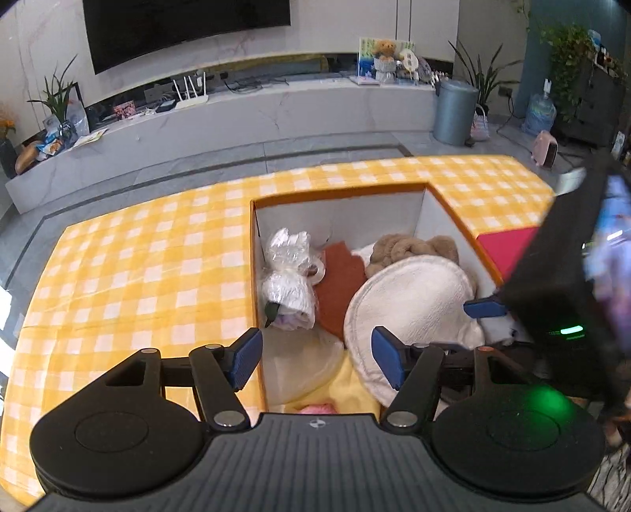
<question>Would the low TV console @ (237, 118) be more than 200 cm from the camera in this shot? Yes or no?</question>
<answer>No</answer>
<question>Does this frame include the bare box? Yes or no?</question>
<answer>No</answer>
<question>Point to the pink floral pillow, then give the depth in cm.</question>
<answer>I'd need a view that shows the pink floral pillow, and this one doesn't.</answer>
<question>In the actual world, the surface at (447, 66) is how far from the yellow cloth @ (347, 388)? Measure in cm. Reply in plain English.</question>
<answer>A straight line from the surface at (447, 66) to the yellow cloth @ (347, 388) would be 220 cm long.</answer>
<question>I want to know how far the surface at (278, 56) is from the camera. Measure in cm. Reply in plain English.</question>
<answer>The surface at (278, 56) sits 143 cm from the camera.</answer>
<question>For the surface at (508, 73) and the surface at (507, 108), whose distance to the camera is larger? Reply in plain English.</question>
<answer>Of the two, the surface at (508, 73) and the surface at (507, 108), the farther is the surface at (507, 108).</answer>
